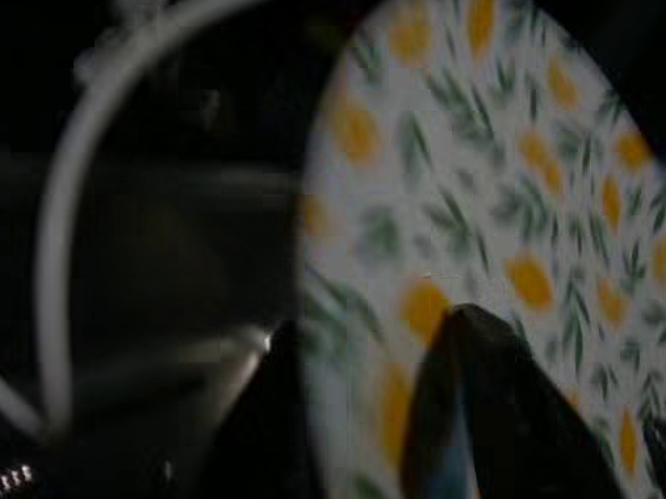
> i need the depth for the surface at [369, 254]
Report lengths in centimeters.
approx. 10.1 centimeters
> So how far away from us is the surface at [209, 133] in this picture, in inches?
approx. 17.9 inches
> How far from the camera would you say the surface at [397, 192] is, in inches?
approx. 4.3 inches
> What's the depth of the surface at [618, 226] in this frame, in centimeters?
approx. 17.7 centimeters
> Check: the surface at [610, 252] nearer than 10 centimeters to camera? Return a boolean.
false
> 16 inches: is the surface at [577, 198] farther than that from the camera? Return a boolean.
false
